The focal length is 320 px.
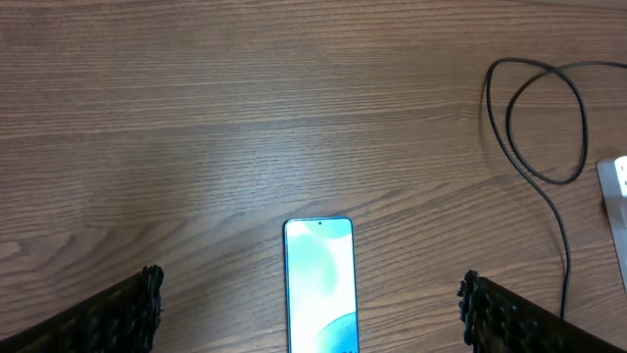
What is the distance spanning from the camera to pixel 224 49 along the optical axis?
0.34m

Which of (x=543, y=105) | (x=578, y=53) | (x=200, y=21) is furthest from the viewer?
(x=578, y=53)

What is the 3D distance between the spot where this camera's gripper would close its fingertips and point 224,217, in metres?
0.24

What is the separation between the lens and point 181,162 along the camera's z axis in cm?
31.2

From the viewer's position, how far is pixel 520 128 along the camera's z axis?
17.66 inches

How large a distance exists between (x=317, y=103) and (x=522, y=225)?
324mm

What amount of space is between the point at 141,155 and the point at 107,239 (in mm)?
82

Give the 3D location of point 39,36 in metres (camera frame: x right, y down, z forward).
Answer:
(-0.251, -0.128, 0.288)

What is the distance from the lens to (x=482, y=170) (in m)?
0.42

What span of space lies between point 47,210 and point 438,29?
19.02 inches

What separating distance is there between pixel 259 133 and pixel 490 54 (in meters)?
0.35

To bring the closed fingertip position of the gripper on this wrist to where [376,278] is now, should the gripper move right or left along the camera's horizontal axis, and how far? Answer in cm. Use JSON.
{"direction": "right", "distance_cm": 7.1}

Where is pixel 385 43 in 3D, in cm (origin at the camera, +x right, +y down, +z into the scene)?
(8.9, -16.7, 39.7)

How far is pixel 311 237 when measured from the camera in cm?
33.3

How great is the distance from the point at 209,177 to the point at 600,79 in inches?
24.45

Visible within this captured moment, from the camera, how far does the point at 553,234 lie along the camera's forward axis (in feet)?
1.46

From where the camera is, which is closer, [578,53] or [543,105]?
[543,105]

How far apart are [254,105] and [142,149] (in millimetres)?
118

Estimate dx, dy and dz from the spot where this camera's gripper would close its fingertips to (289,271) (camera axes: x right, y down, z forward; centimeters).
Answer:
(-2.4, 6.1, 22.8)

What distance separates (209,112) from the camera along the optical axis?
0.33 meters

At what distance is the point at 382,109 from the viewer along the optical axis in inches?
15.18

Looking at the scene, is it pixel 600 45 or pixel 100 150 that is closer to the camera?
pixel 100 150

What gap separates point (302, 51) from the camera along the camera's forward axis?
36.3cm

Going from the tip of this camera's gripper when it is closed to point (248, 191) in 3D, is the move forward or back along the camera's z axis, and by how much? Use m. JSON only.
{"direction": "forward", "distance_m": 0.233}

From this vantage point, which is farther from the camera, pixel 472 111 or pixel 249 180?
pixel 472 111

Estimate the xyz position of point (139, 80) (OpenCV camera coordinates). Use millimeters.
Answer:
(-171, -94, 309)

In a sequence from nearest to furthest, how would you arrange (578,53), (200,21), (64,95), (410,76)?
(64,95), (200,21), (410,76), (578,53)
